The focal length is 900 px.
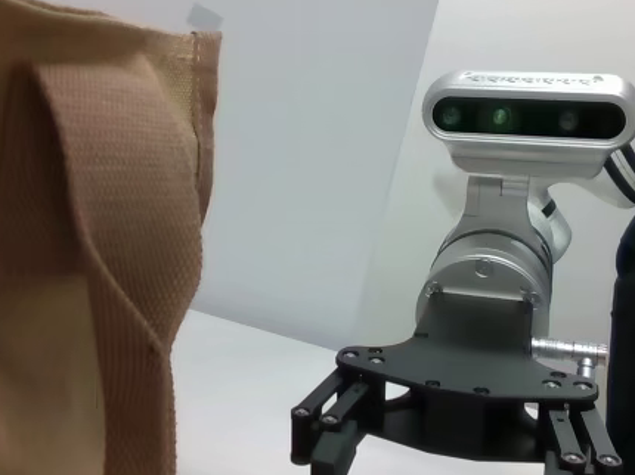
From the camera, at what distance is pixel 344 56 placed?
3.019ft

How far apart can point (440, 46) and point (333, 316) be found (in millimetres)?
966

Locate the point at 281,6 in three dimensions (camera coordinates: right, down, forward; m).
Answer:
(-0.037, -0.234, 0.906)

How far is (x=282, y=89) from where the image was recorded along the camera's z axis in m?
0.93

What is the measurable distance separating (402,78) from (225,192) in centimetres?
21.9

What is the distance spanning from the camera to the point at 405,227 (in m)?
1.78

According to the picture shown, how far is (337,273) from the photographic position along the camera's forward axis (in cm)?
97.0

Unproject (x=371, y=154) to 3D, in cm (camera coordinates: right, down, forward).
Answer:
(5.6, -8.8, 94.4)

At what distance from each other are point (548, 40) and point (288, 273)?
105.4 centimetres

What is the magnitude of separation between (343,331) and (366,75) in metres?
0.28

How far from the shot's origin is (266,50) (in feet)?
3.00

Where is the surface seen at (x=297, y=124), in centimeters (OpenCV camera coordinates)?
(-2.1, -11.8, 93.3)

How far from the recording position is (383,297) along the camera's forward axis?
1.81m

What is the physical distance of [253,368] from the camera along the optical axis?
78.5cm

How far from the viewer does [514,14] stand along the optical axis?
1.79m

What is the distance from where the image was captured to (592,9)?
1.79 meters
